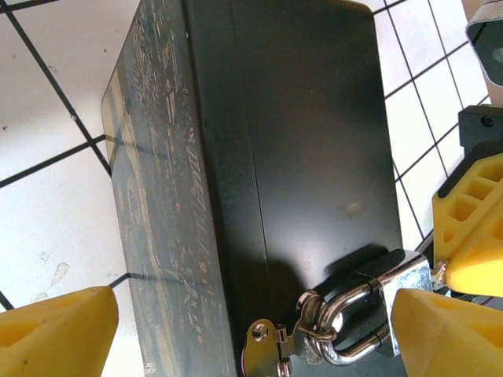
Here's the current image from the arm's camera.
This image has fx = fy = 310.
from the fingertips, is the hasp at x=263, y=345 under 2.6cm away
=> yep
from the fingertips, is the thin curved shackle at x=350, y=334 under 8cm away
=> yep
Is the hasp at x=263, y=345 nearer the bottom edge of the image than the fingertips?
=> yep
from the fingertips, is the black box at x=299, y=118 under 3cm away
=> nope
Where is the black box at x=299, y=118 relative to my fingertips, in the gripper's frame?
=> 1.4cm right, 4.9cm up and 3.1cm forward
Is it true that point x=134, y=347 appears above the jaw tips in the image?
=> nope
